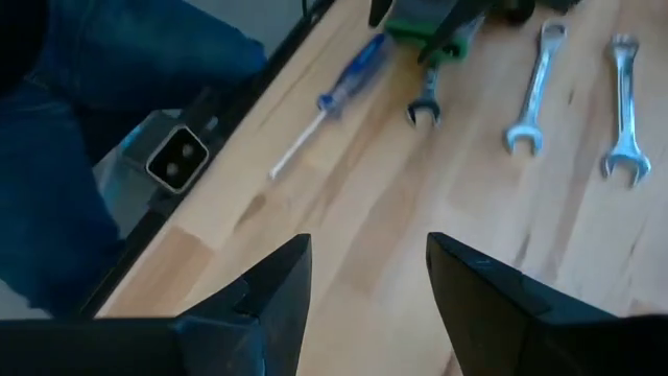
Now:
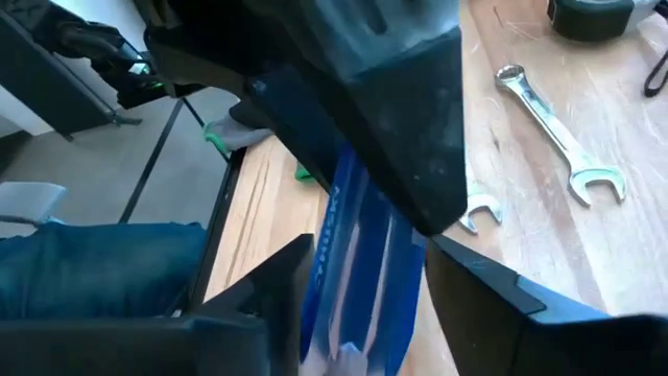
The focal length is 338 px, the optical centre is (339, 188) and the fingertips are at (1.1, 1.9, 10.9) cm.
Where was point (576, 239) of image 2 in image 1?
[581, 194]
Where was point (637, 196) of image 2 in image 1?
[646, 189]
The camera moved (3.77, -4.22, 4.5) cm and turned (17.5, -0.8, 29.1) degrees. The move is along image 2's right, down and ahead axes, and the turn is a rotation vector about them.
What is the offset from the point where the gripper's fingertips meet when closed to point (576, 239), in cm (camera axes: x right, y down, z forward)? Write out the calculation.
In image 1: (581, 194)
Lens distortion: small
With the camera's turn undone = (581, 194) rotated by (-17.5, 0.8, -29.1) degrees = (585, 173)
Disparity in y = 173 - 239 = -66 px
Pixels from centre = 173 - 188 = -15 px
Depth = (focal length * move down - pixels from centre * move ahead) / disparity = (338 * (-4.22) - (-15) * 4.5) / (-66) = (-1426.36 - (-67.5)) / (-66) = -1358.86 / (-66) = 20.6 cm
Right of the camera: about 14.6 cm
Down from the camera: about 3.1 cm
Offset = (right, down, depth) - fingertips = (14.6, 3.1, 20.6) - (1.1, 1.9, 10.9) = (13.5, 1.2, 9.7) cm
Between the fingers? no
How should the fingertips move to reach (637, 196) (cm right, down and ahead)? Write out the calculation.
In image 1: (646, 189)
Lens distortion: small
With the camera's turn undone = (646, 189) rotated by (-17.5, 0.8, -29.1) degrees = (635, 138)
Disparity in y = 138 - 196 = -58 px
Pixels from centre = 138 - 188 = -50 px
Depth = (focal length * move down - pixels from centre * move ahead) / disparity = (338 * (-4.22) - (-50) * 4.5) / (-58) = (-1426.36 - (-225)) / (-58) = -1201.36 / (-58) = 20.7 cm
Right of the camera: about 18.4 cm
Down from the camera: about 0.5 cm
Offset = (right, down, depth) - fingertips = (18.4, 0.5, 20.7) - (1.1, 1.9, 10.9) = (17.3, -1.4, 9.8) cm
Between the fingers? no
